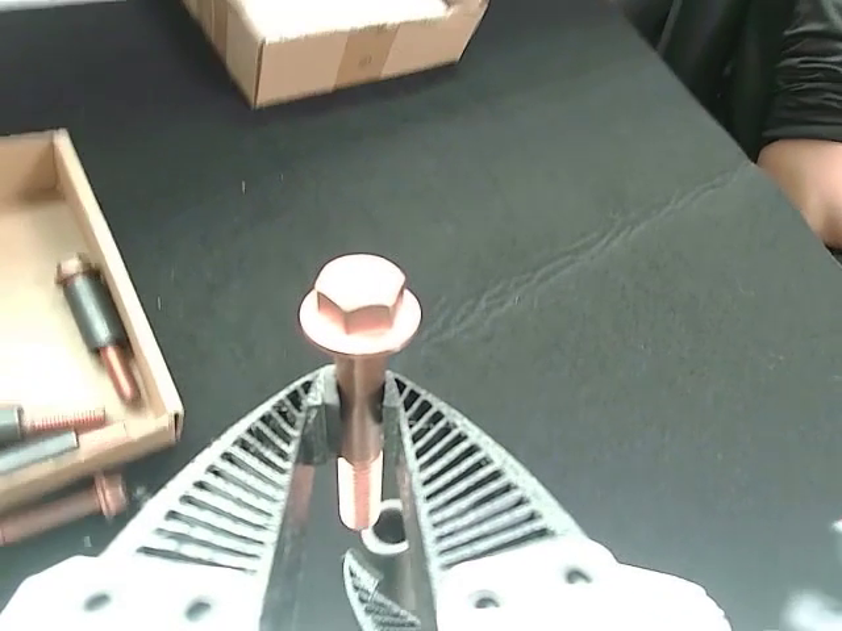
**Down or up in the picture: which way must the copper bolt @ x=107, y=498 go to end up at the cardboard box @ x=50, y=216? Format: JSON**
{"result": "up"}

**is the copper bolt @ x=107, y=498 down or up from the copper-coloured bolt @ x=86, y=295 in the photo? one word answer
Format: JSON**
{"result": "down"}

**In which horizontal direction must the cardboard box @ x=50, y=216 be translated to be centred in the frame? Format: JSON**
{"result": "right"}

